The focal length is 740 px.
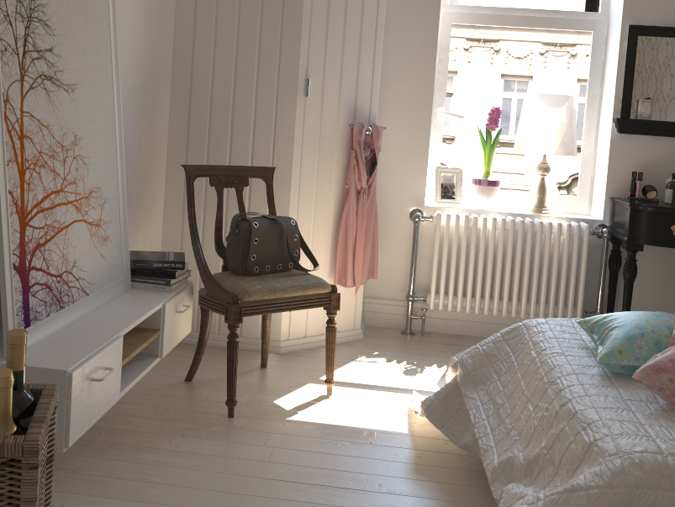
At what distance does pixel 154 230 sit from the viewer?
3435 mm

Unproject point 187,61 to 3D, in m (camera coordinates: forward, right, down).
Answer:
(3.42, -0.71, -0.90)

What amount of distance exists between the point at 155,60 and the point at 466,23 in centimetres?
187

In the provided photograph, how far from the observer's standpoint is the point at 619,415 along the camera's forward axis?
1.68 m

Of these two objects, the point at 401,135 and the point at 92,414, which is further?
the point at 401,135

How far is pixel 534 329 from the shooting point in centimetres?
244

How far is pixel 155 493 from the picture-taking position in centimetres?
221

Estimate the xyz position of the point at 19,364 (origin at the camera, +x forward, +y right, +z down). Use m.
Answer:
(1.41, -0.60, 0.21)

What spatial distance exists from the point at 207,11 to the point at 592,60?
2176mm

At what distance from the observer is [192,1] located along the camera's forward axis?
337 centimetres

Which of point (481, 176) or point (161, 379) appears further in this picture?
point (481, 176)

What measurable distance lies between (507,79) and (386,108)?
748mm

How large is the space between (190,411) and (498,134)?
2.24 m

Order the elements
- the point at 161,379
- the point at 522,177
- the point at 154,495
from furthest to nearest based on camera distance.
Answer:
1. the point at 522,177
2. the point at 161,379
3. the point at 154,495

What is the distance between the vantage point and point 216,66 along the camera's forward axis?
3.41 meters

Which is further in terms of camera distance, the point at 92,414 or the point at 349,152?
the point at 349,152

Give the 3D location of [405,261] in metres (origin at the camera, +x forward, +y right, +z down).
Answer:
(4.14, 0.38, 0.04)

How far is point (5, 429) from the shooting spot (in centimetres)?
128

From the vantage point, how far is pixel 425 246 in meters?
4.12

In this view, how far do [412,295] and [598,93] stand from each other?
1.56 meters

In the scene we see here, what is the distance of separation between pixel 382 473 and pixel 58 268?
47.1 inches

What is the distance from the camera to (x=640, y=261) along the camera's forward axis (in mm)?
4036

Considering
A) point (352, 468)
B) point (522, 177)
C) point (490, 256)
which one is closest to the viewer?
point (352, 468)
